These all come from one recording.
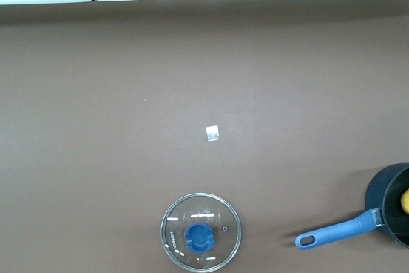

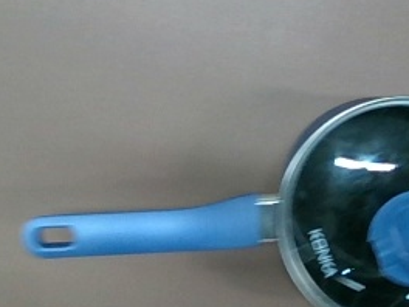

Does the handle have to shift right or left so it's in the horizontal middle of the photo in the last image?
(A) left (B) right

(B)

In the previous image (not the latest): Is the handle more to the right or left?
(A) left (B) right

(B)

